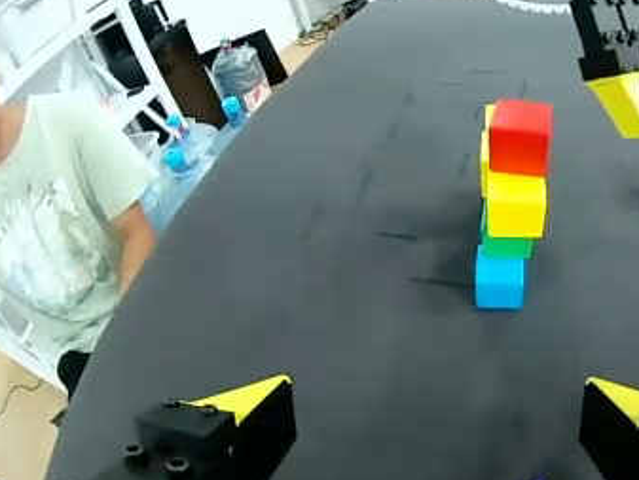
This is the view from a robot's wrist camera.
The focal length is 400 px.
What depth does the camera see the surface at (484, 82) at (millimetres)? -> 410 millimetres
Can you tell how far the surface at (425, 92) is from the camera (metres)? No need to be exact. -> 0.43 metres
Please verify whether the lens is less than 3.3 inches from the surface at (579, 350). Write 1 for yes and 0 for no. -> 0
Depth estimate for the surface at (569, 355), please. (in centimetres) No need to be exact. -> 20 centimetres
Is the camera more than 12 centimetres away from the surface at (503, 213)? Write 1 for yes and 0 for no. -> 1
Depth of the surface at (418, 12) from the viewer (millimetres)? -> 634 millimetres
